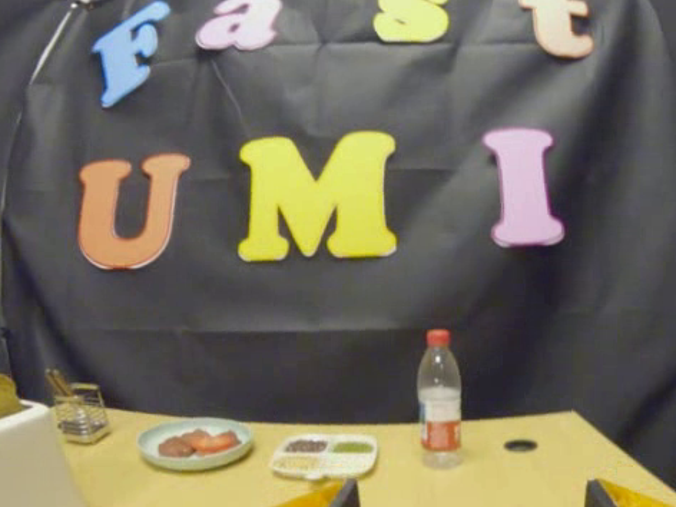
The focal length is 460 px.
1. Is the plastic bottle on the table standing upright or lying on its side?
Standing upright
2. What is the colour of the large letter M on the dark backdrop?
Yellow
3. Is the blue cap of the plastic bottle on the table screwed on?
The cap is red, not blue; it is on the bottle.
4. Tell me the distance from the viewpoint to the wooden table at pixel (x=480, y=501).
18.4 in
